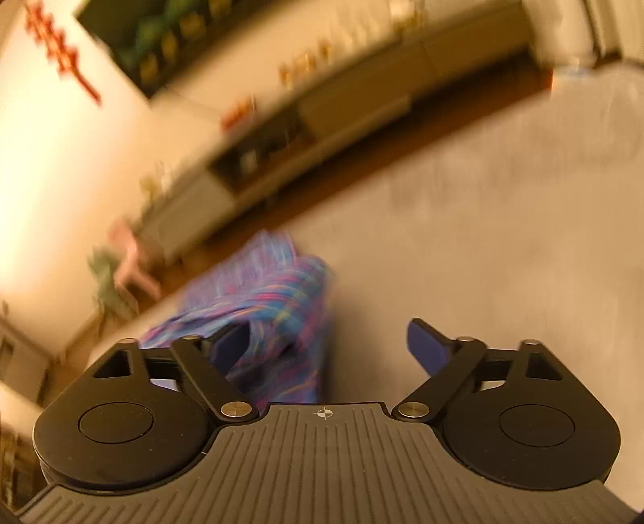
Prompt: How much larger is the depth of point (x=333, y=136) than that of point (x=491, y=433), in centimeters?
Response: 114.3 centimeters.

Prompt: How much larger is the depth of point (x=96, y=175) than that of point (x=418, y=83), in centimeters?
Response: 41.8 centimeters.

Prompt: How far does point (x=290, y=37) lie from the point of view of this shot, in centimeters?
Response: 113.7 centimeters.

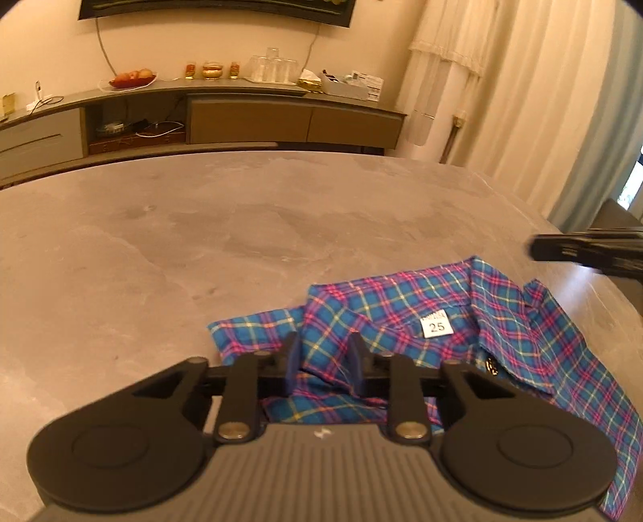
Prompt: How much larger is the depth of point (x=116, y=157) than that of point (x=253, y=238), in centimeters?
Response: 75.4 centimeters.

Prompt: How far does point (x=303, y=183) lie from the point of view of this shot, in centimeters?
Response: 35.1 centimeters.

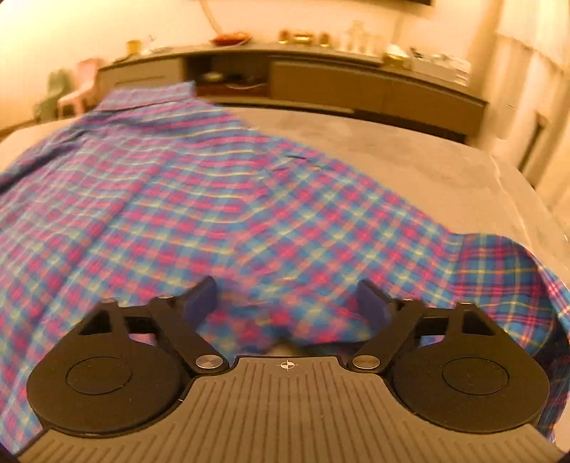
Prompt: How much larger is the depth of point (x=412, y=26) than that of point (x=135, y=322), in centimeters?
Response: 96.5 centimeters.

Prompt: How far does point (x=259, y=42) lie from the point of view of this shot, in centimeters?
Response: 127.2 centimeters.

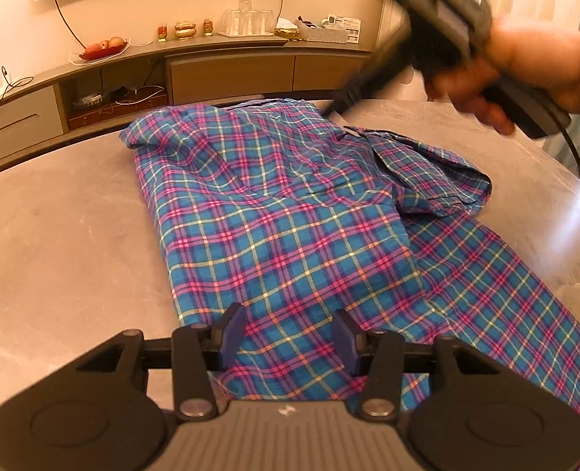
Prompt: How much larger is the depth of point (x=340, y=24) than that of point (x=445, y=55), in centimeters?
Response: 133.7 centimeters.

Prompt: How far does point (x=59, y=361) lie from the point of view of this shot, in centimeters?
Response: 13.0 centimeters.

